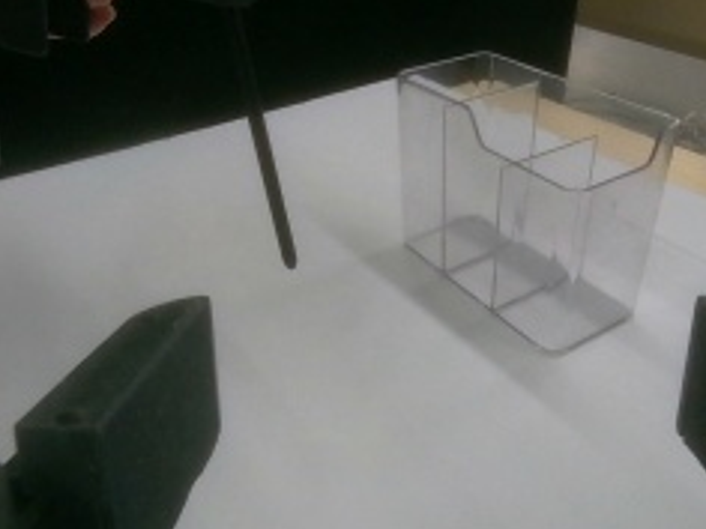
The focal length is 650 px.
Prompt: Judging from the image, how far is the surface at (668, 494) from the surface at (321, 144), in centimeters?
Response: 35.2 centimeters or so.

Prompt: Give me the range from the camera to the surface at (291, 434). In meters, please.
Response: Maybe 0.267 meters.

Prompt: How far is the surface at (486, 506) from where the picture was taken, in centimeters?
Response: The surface at (486, 506) sits about 23.1 centimeters away.

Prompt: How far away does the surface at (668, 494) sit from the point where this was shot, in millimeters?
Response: The surface at (668, 494) sits about 229 millimeters away.

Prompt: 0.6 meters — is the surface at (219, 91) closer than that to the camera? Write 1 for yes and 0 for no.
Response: 0

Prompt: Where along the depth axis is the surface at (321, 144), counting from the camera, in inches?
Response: Approximately 19.7 inches.

